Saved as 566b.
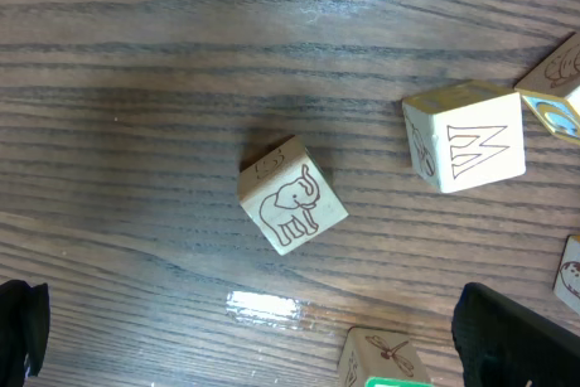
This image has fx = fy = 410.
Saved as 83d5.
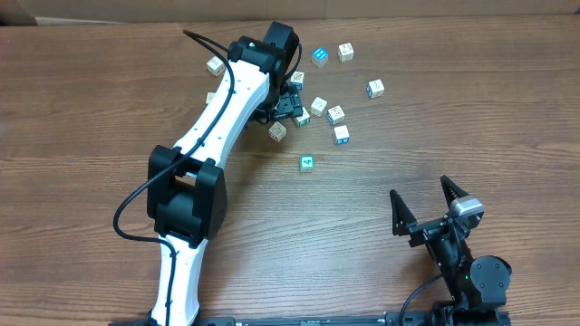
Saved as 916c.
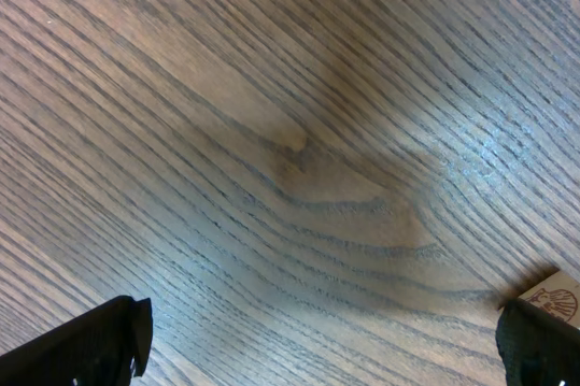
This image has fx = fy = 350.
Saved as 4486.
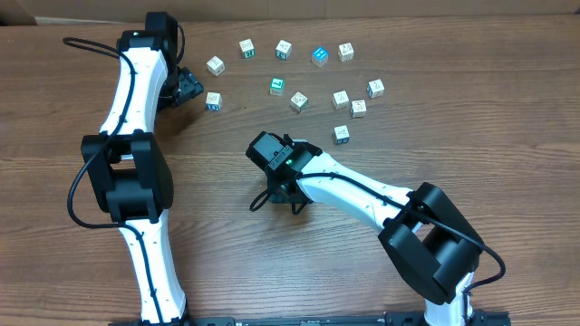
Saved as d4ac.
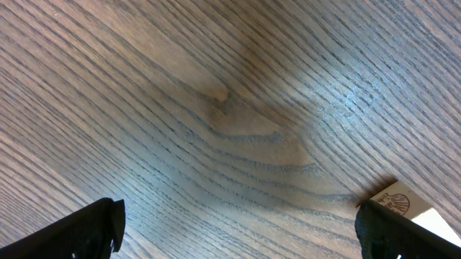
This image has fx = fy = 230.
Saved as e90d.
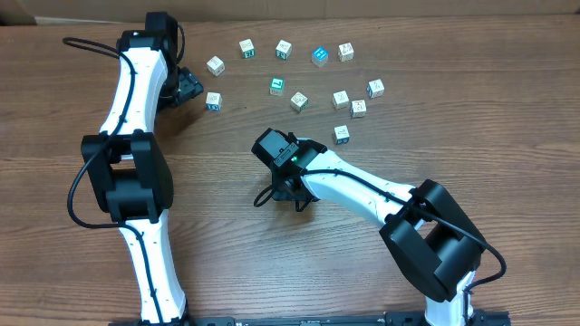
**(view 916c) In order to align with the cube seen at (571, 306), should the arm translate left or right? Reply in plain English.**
Aligning the TCP with the cube seen at (571, 306) requires a shift to the right.

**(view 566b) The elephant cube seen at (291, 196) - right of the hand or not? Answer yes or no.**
Yes.

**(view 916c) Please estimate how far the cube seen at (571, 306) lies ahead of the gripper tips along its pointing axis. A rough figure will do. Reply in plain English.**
The cube seen at (571, 306) lies ahead of the gripper tips, along the gripper axis, by 3 cm.

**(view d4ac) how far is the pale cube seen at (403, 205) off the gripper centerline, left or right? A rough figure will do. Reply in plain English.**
Laterally, the pale cube seen at (403, 205) lies away from the gripper tips by 10 cm right.

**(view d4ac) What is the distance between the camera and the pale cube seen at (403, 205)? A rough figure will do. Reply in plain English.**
In camera coordinates, the pale cube seen at (403, 205) has a depth of 13 cm.

